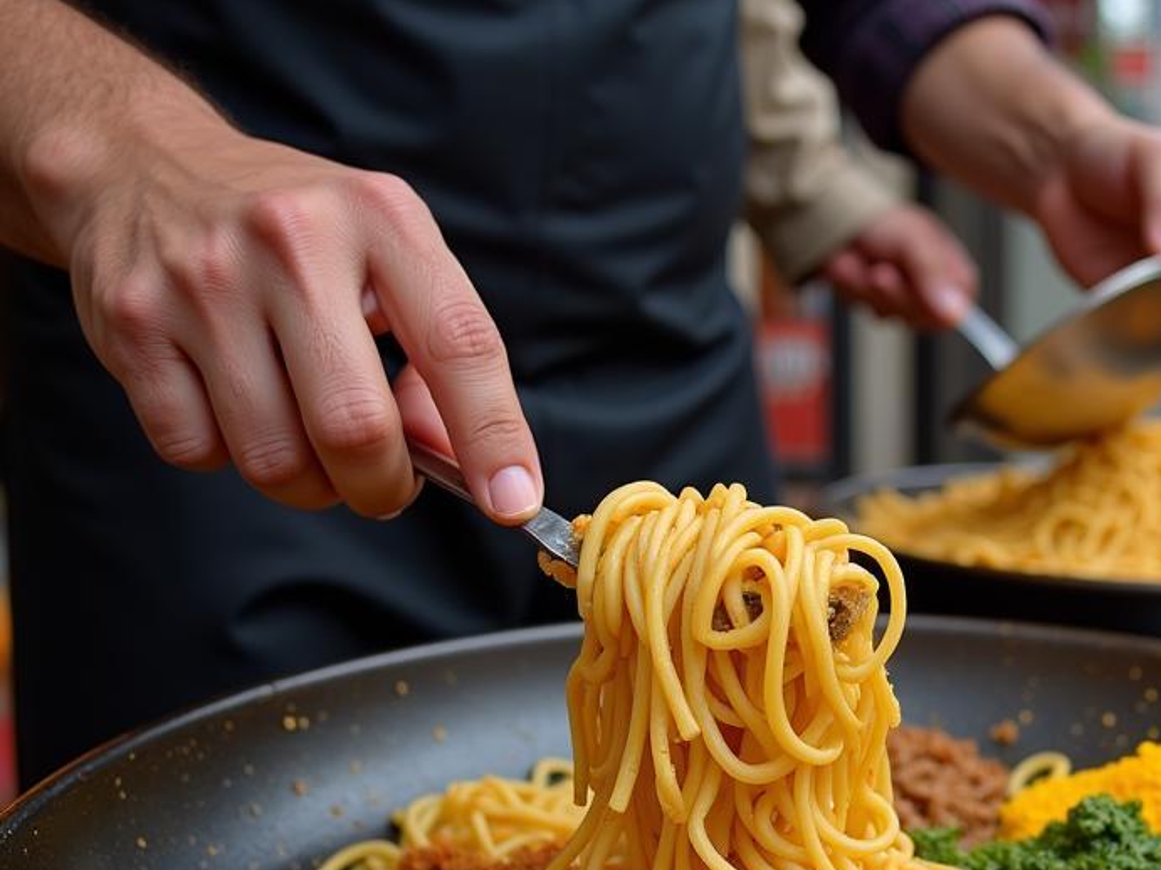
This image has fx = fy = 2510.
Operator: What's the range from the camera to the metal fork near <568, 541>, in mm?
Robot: 691 mm
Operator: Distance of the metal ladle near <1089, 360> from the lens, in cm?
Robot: 97.5 cm
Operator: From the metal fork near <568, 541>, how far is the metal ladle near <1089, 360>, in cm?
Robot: 34.0 cm
